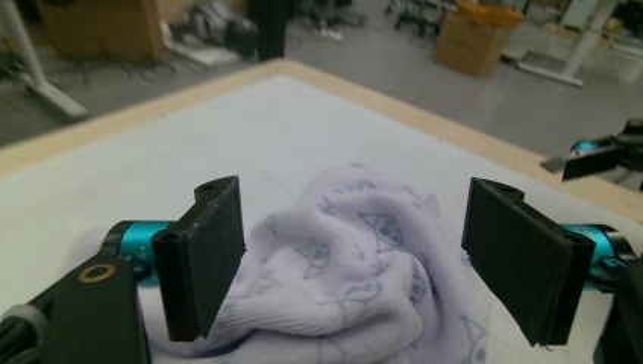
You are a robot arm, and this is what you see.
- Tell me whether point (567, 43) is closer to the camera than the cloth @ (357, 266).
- Nope
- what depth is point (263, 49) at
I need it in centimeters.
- Approximately 128.0 cm
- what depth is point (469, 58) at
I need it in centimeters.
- Approximately 245.1 cm
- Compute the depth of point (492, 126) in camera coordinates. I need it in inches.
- Approximately 74.0 in
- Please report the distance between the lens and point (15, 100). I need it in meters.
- Approximately 1.491 m
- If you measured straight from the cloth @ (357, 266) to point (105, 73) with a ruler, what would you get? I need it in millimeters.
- Approximately 2142 mm
